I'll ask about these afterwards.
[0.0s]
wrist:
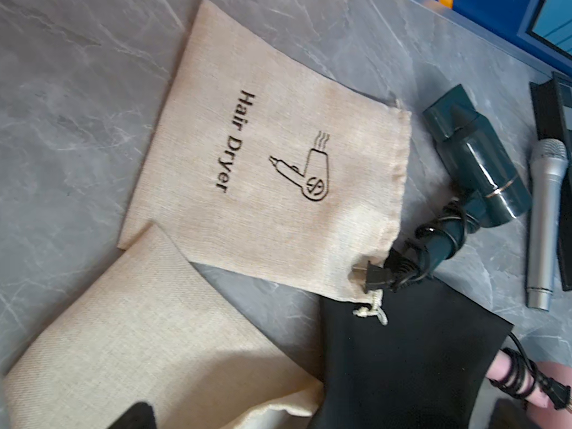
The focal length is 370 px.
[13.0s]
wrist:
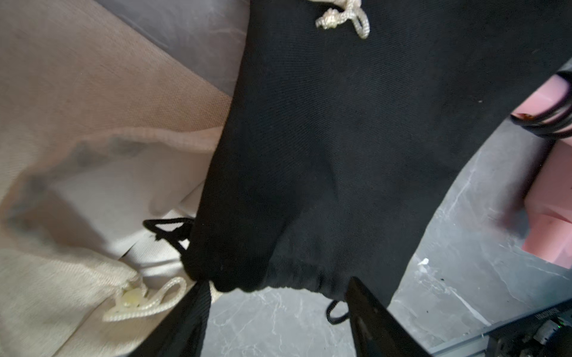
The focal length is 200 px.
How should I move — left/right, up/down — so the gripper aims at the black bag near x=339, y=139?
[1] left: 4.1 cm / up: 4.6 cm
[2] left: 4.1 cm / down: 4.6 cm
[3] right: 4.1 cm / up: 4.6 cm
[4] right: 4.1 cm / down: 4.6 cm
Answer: 3
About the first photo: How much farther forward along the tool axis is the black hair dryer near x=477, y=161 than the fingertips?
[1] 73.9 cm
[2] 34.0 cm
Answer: 2
